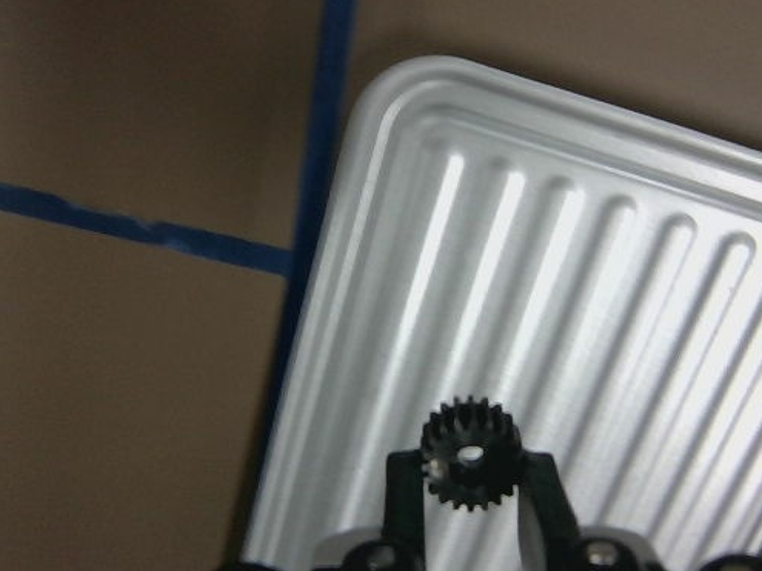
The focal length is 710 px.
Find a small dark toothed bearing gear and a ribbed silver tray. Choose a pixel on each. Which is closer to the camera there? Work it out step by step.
Small dark toothed bearing gear: at (470, 440), depth ≈ 15.0 cm
Ribbed silver tray: at (671, 297), depth ≈ 23.6 cm
Comparison: 15.0 < 23.6
Closer to the camera: small dark toothed bearing gear
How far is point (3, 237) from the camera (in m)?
0.244
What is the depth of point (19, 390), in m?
0.263
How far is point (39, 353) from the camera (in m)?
0.258
